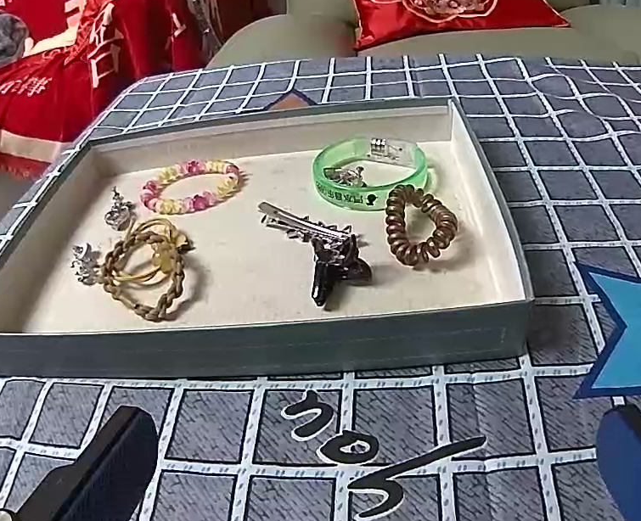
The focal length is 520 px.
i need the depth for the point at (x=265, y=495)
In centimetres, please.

18.6 cm or so.

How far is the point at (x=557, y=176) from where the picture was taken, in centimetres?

The depth is 32.5 cm.

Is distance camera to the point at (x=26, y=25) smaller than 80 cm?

No.

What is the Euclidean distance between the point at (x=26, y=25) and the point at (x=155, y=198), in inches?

roughly 59.1 in

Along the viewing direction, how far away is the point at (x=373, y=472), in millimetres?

It's roughly 188 mm from the lens.

